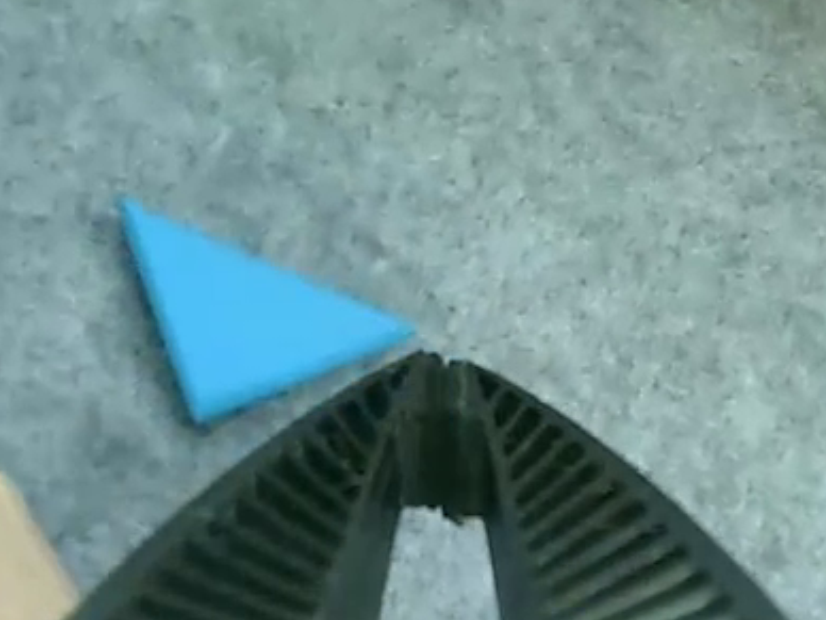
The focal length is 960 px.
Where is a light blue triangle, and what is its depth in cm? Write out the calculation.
Location: (250, 331)
Endpoints: (201, 420), (269, 264)
Apparent size = sqrt((269 - 201)^2 + (420 - 264)^2) = 170 px
Actual size ≈ 2.4 cm
Distance from the camera = focal length * actual size / apparent size = 960 * 2.4 / 170 = 13.6 cm
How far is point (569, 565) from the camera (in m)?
0.085
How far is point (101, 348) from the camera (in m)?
0.141
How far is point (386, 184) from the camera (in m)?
0.161
